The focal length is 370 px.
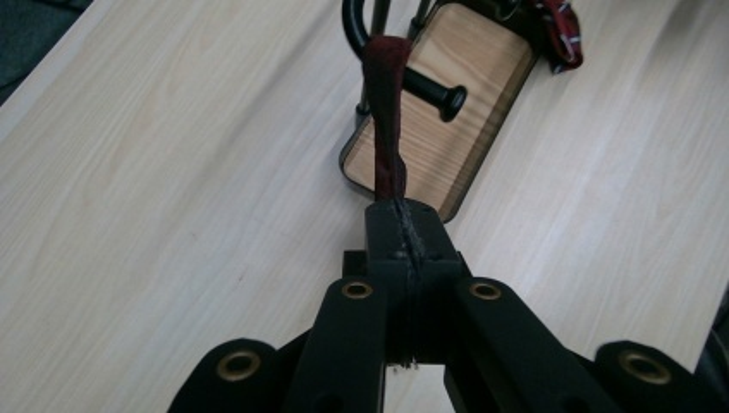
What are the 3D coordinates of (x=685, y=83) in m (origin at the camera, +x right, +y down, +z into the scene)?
(0.294, -0.113, 0.339)

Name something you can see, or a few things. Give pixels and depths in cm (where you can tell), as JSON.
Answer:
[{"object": "peg", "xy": [439, 92], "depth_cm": 11.0}, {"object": "dark red strap", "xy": [384, 110]}]

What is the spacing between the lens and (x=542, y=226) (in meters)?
0.309

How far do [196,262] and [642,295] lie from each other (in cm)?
35.9

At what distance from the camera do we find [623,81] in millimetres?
338

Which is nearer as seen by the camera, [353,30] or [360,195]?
[353,30]

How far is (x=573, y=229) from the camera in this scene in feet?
1.016

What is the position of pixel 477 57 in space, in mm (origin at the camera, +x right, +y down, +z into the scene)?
(98, -131, 326)

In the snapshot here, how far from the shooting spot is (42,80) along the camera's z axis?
31.9cm

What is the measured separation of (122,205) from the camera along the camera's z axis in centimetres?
30.0

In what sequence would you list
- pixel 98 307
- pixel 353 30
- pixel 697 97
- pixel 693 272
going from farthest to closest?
pixel 697 97
pixel 693 272
pixel 98 307
pixel 353 30

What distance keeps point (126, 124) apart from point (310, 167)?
0.161m

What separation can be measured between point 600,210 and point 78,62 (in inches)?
18.45

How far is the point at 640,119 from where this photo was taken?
33.1 centimetres

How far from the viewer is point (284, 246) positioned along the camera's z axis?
29.8 cm

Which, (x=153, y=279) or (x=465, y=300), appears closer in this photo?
(x=465, y=300)

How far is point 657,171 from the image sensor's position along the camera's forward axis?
1.056 ft

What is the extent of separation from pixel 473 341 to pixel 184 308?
0.277 meters
